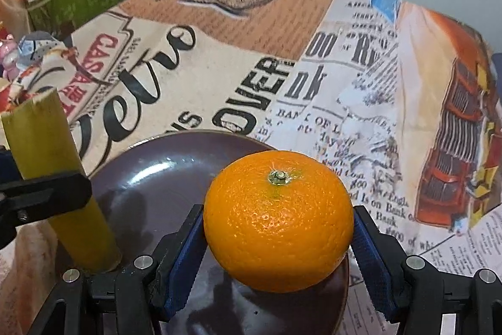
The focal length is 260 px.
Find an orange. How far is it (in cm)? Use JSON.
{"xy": [279, 213], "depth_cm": 8.8}
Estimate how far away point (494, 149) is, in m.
0.219
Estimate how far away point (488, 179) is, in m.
0.198
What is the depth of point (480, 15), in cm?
82.5
